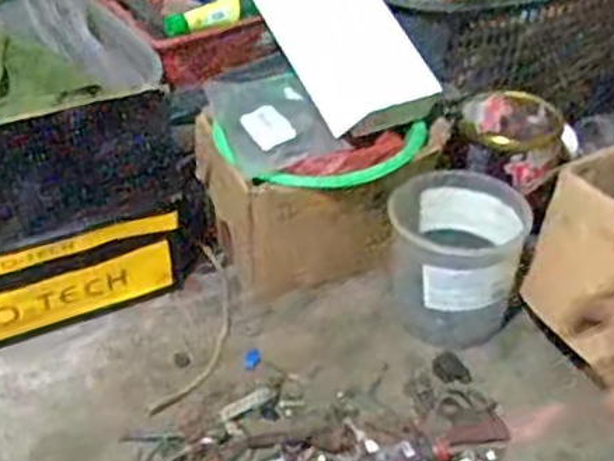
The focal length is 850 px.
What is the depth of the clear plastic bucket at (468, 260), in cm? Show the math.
Edge pixels: (457, 169), (457, 349)
True size ≈ 22.9 cm
Size in the image = 349 - 169 = 180 px
Depth = focal length × true size / size in the image = 850 × 22.9 / 180 = 108.1 cm
